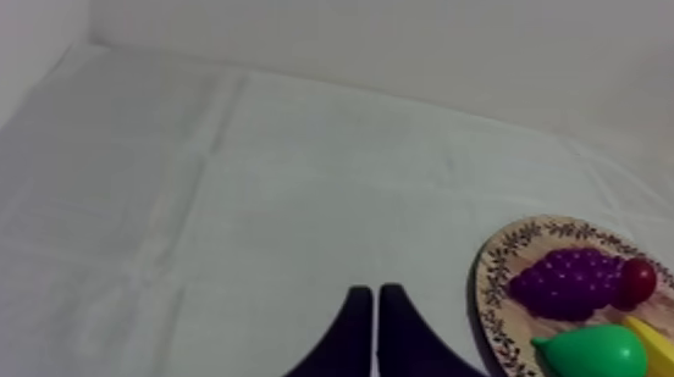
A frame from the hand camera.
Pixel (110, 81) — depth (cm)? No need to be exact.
55
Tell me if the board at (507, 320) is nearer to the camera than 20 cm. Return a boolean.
false
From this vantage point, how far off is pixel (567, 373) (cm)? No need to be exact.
31
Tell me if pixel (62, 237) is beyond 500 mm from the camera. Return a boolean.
false
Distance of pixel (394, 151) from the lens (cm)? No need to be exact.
56
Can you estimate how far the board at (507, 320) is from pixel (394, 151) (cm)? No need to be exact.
26
